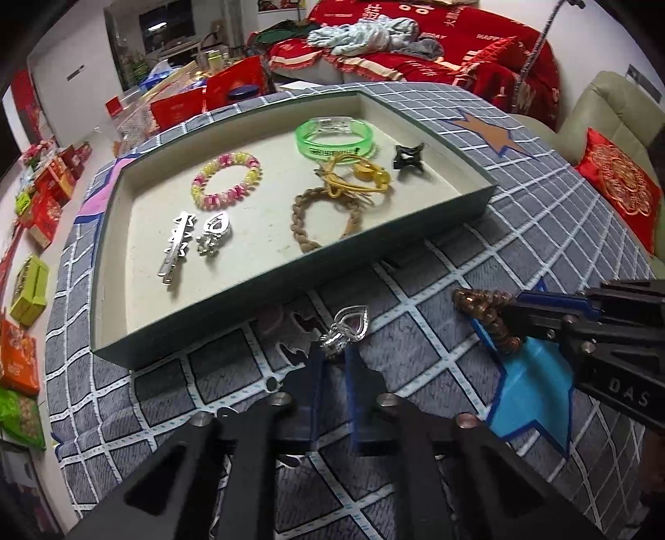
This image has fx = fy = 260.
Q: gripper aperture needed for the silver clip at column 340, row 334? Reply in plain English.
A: I'd put it at 1.8 cm.
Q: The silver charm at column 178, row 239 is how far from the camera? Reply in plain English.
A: I'd estimate 15.7 cm.
